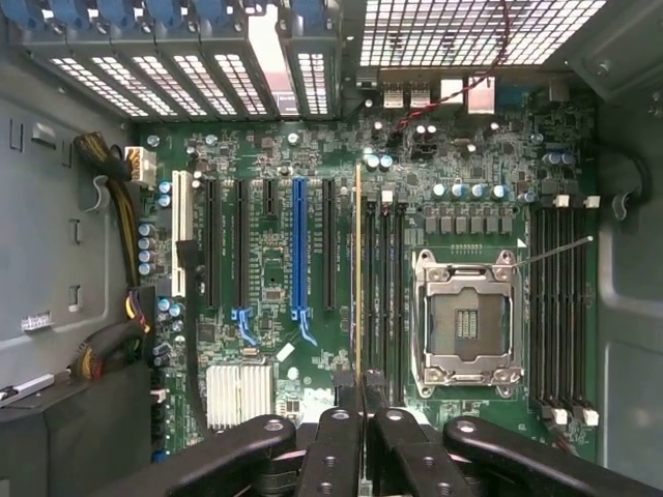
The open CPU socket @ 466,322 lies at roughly 11 inches from the camera.
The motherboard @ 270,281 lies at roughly 11 inches from the camera.
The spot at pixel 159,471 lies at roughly 3 inches from the camera.
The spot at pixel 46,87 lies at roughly 8 inches from the camera.
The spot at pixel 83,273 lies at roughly 9 inches from the camera.
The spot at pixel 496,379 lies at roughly 11 inches from the camera.
